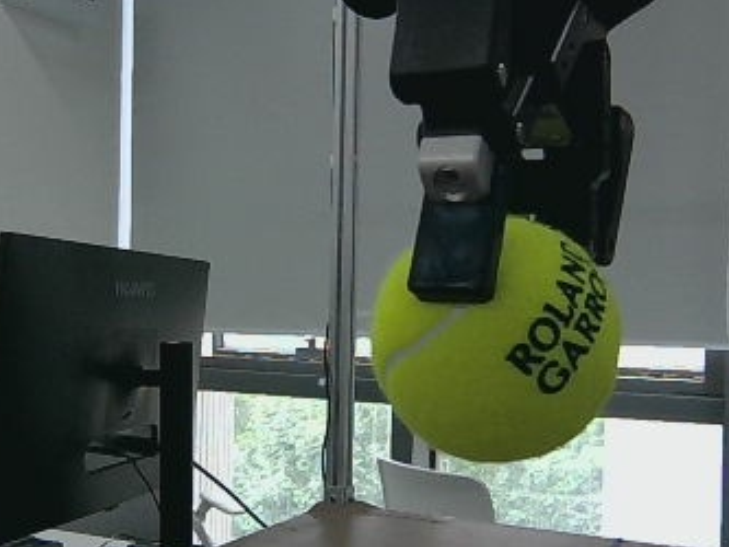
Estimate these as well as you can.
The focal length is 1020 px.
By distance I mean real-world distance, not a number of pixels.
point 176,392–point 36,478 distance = 21.4 centimetres
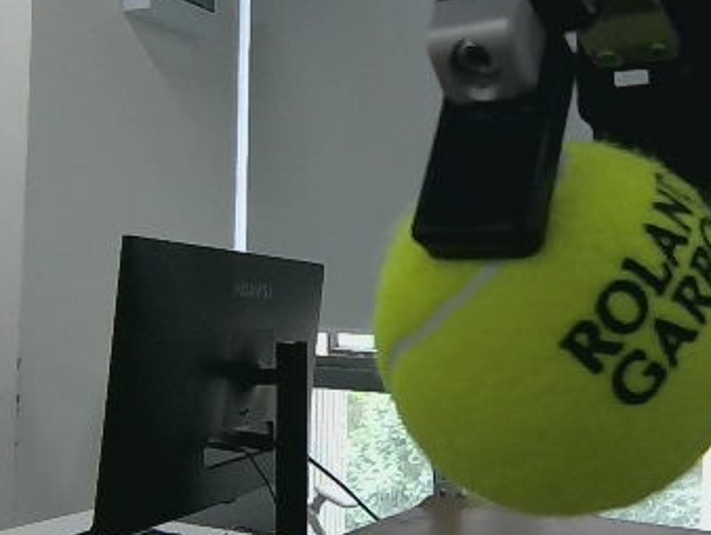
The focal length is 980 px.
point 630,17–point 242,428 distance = 111.1 centimetres
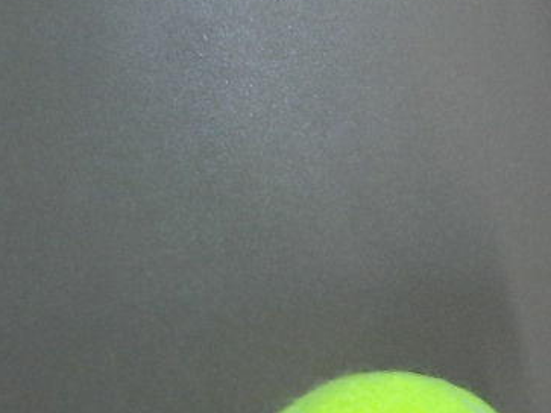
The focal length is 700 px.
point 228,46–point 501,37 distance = 8.5 centimetres
